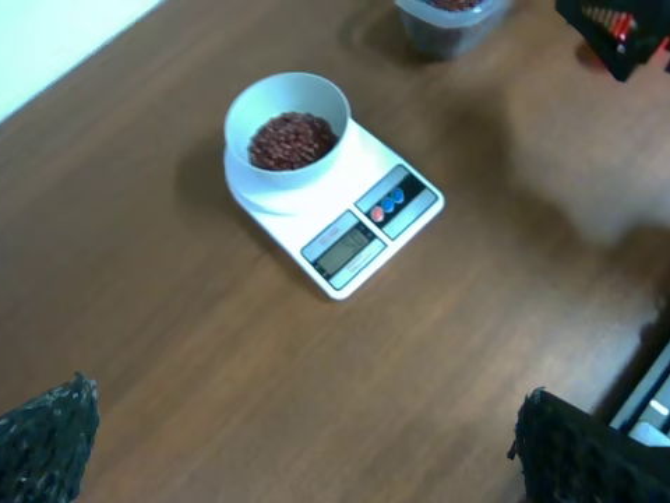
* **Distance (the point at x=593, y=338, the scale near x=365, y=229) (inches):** 8.9
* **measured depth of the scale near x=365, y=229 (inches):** 17.6
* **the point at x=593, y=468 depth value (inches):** 3.0
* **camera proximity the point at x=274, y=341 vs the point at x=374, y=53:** point at x=274, y=341
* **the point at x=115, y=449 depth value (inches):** 15.7
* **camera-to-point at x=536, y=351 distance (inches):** 16.0
